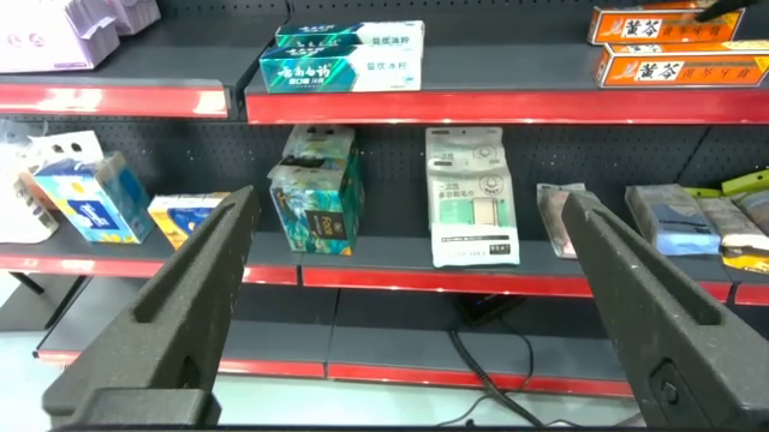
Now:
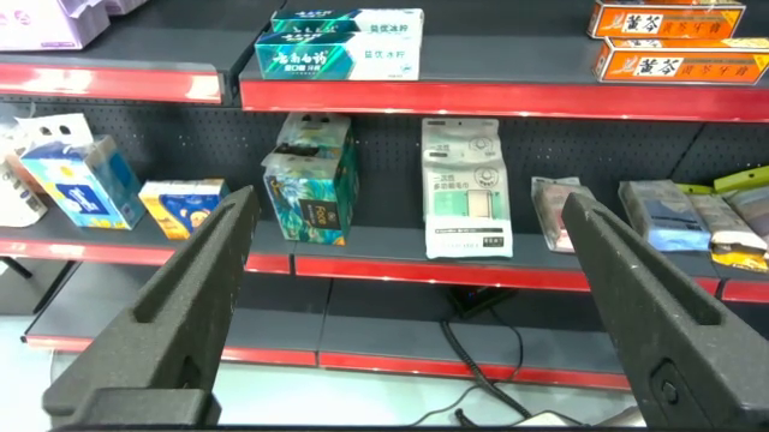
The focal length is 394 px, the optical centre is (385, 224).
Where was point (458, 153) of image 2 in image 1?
[462, 161]
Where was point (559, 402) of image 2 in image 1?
[571, 411]
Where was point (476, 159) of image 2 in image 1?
[480, 167]
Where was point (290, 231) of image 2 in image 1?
[296, 242]
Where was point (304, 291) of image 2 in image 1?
[312, 302]
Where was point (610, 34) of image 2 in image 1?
[610, 40]
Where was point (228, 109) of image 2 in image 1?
[235, 124]
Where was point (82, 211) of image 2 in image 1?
[92, 227]
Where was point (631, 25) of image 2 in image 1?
[630, 31]
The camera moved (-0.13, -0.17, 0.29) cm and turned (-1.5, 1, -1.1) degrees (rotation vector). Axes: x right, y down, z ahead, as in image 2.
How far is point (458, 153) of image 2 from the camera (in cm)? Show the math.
Match in image 1: (462, 161)
Lens distortion: small
Without the rotation = (462, 161) rotated by (1.5, -1, 1.1) degrees = (457, 152)
Shift in x = 457 - 458 = -1 px, too small to triangulate
Depth ≈ 84.5 cm
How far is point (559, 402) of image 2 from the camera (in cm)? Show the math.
Match in image 1: (571, 411)
Lens distortion: small
Without the rotation = (571, 411) rotated by (1.5, -1, 1.1) degrees = (557, 400)
Shift in x = 557 - 559 = -2 px, too small to triangulate
Depth ≈ 108.3 cm
